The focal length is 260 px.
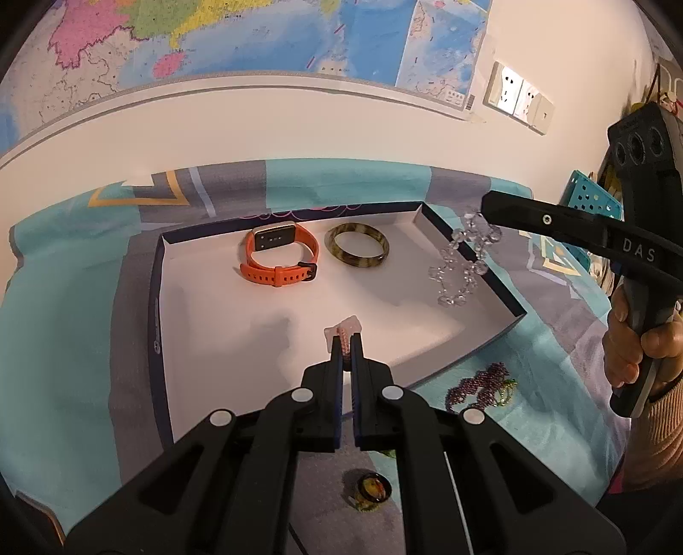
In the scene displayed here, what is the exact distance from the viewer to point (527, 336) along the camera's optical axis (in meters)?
0.23

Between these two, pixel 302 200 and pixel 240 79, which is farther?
pixel 302 200

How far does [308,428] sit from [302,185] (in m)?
0.29

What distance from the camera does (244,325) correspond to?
0.595 feet

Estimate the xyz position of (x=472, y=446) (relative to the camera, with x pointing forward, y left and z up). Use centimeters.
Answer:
(5.2, -3.4, -4.5)

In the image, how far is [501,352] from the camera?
0.677ft

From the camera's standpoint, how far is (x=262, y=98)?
236 millimetres

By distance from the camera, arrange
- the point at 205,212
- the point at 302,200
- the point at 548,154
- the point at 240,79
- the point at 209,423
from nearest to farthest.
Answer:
the point at 209,423
the point at 240,79
the point at 205,212
the point at 302,200
the point at 548,154

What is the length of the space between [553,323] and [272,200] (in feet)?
1.27

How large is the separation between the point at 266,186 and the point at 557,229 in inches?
11.56

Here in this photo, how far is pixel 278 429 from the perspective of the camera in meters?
0.06

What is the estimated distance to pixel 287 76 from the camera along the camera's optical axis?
0.742 ft

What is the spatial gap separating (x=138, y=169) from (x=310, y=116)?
0.22 metres

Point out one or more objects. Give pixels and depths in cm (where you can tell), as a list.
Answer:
- mottled brown bangle [357,251]
- small amber ring [372,491]
- bedspread [77,325]
- orange watch [280,256]: 23.7 cm
- clear crystal bracelet [463,265]
- shallow white-lined tray [166,325]: 16.3 cm

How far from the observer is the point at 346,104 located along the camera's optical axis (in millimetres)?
276

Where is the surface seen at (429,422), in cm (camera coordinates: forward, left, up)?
(6.4, -2.5, -4.2)

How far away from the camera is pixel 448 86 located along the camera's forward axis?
11.37 inches

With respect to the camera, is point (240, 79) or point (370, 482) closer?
point (370, 482)
